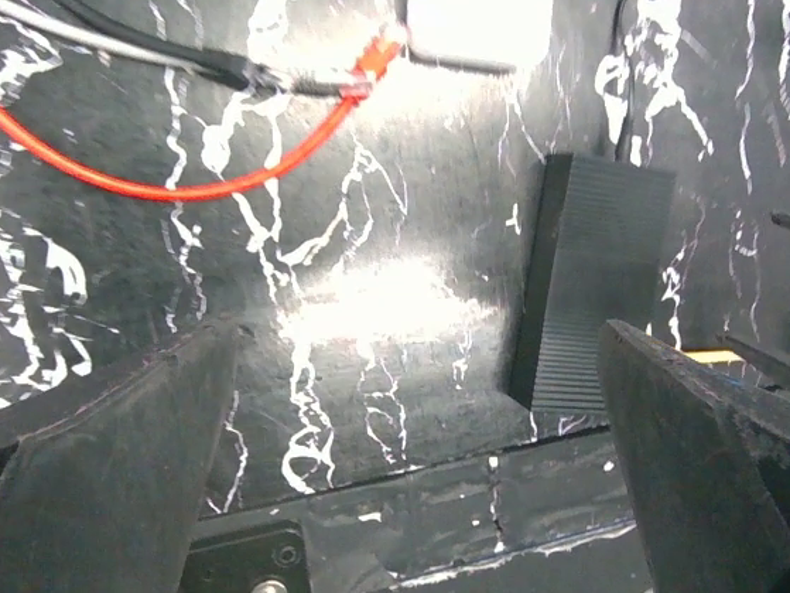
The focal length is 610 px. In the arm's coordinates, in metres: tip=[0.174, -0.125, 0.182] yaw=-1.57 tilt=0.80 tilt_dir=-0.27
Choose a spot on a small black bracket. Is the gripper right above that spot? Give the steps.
Small black bracket: pixel (246, 558)
Spot straight below the gripper: (330, 258)
Gap right in the image: about -0.047 m
Gap up in the image: about -0.159 m
Image right, in the arm's axes = (cos(yaw), sin(yaw)) = (cos(-1.57), sin(-1.57)) = (0.001, -1.000)
Image up, in the arm's axes = (-sin(yaw), cos(yaw)) = (1.000, 0.001)
Move = gap right * image right + gap up * image up = -0.047 * (0.001, -1.000) + (-0.159) * (1.000, 0.001) = (-0.159, 0.047) m
New position = tip + move = (0.174, -0.125) + (-0.159, 0.047) = (0.015, -0.078) m
Length of the move = sqrt((-0.159)^2 + 0.047^2) = 0.166 m
Lined up (within 0.02 m)? 0.166 >= 0.02, so no
